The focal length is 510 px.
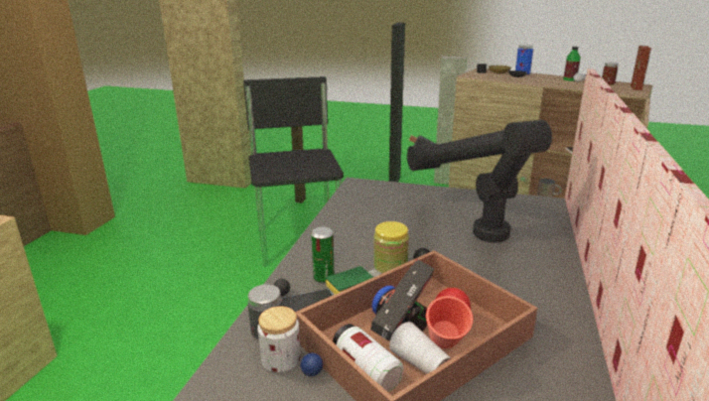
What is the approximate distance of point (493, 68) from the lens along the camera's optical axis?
2.520 m

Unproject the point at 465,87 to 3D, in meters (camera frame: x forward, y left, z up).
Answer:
(2.457, -0.540, 0.548)

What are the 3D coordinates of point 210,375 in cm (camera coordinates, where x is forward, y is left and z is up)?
(99.2, 27.5, -33.5)

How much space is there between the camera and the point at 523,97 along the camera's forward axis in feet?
7.614

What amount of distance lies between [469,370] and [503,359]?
4.17 inches

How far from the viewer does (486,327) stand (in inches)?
43.41

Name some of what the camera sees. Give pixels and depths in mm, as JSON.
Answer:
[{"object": "ball", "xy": [311, 364], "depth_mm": 962}, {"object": "cup", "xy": [417, 348], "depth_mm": 960}, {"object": "sponge", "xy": [348, 279], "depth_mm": 1239}, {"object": "jar", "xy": [369, 356], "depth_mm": 937}]

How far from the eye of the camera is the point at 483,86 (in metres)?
2.407

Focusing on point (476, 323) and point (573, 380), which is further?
point (476, 323)

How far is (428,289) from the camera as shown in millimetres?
1236

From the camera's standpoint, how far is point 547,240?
4.768 feet

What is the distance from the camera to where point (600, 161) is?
1238 mm

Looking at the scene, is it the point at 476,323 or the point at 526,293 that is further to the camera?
the point at 526,293

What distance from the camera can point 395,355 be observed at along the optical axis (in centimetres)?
102.7

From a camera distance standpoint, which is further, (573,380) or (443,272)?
(443,272)

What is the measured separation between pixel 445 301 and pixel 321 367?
0.267 m

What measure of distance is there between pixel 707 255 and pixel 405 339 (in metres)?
0.541

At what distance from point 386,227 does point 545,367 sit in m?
0.494
